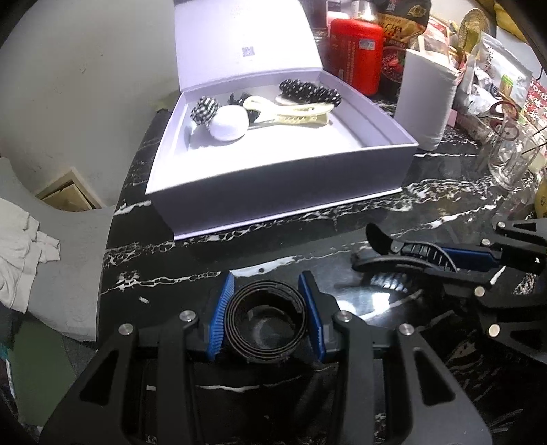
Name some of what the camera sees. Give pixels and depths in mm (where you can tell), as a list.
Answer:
- lavender gift box (284, 177): 144 mm
- coiled black band (264, 322)
- black beaded hair accessory (309, 91): 229 mm
- white round puff (228, 123): 221 mm
- black-and-white checked scrunchie (204, 110): 201 mm
- pale plaster wall (84, 85)

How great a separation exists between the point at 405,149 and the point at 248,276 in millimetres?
162

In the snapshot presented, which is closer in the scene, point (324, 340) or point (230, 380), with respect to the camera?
point (324, 340)

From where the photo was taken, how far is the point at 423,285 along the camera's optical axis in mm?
113

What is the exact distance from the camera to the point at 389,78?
0.294 meters

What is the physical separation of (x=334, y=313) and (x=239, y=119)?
225 mm

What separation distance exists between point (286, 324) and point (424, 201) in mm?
182

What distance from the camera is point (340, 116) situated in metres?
0.262

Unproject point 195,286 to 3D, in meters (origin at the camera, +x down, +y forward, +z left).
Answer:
(0.049, 0.148, 0.059)

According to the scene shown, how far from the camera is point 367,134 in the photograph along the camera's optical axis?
214 millimetres

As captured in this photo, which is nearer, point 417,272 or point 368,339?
point 368,339

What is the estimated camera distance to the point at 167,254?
16.6cm

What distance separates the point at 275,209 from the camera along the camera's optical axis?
0.563 feet

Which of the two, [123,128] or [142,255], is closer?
[142,255]

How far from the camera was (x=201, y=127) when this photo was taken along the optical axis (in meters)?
0.274

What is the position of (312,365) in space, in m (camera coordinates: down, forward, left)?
(0.092, 0.112, -0.026)

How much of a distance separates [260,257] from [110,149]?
2.147 feet

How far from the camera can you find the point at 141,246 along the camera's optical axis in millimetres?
171
